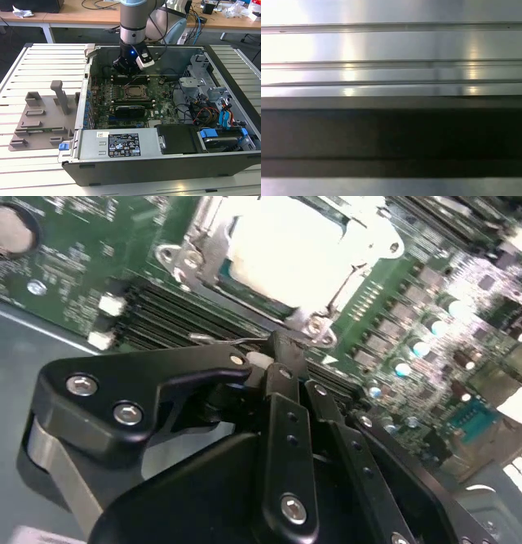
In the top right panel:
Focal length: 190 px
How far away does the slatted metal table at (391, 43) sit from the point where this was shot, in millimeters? 217 millimeters.
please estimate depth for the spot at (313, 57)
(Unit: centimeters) 21.8 centimeters.
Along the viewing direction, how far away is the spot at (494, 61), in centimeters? 21.9 centimeters.
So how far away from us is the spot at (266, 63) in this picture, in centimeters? 22.3 centimeters.
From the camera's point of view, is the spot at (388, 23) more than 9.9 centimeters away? Yes.
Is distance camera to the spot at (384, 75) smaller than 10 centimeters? No.
